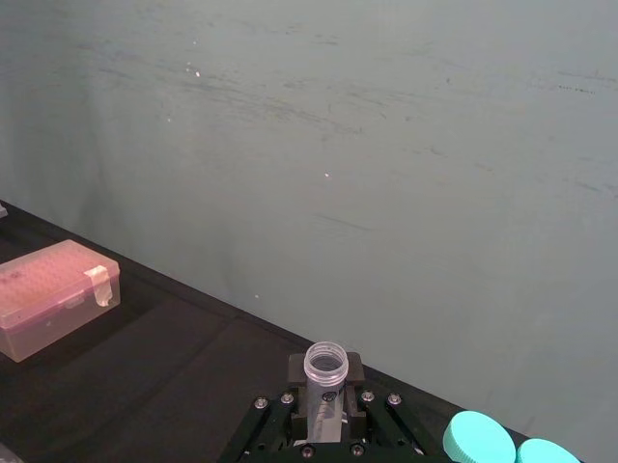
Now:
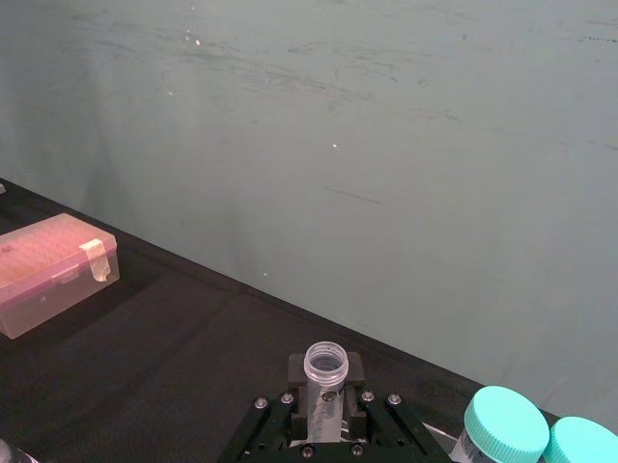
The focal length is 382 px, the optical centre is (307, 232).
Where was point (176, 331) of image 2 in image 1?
[175, 355]
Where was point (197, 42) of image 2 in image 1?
[197, 74]
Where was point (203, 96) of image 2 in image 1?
[201, 125]
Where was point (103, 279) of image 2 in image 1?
[105, 304]
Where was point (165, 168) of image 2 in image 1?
[161, 191]
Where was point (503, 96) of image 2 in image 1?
[484, 135]
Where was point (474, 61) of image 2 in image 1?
[457, 102]
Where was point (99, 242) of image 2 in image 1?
[103, 269]
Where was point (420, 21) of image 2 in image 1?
[408, 64]
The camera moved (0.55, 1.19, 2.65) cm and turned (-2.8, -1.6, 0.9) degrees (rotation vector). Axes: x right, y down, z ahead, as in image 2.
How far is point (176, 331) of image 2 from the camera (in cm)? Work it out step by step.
Match in image 1: (175, 355)
Lens distortion: small
Without the rotation = (175, 355) rotated by (2.8, 1.6, -0.9) degrees = (190, 336)
Parallax in x = 190 - 176 = 14 px
Pixels from centre = 190 - 307 = -117 px
Depth = (focal length * move right - pixels from centre * move ahead) / parallax = (382 * 0.55 - (-117) * 2.65) / 14 = (210.1 - (-310.05)) / 14 = 520.15 / 14 = 37.2 cm
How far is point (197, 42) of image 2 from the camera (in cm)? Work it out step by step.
Match in image 1: (197, 74)
Lens distortion: small
Without the rotation = (197, 74) rotated by (2.8, 1.6, -0.9) degrees = (204, 55)
Parallax in y = 55 - 42 = 13 px
Pixels from centre = 55 - 232 = -177 px
Depth = (focal length * move down - pixels from centre * move ahead) / parallax = (382 * 1.19 - (-177) * 2.65) / 13 = (454.58 - (-469.05)) / 13 = 923.63 / 13 = 71.0 cm
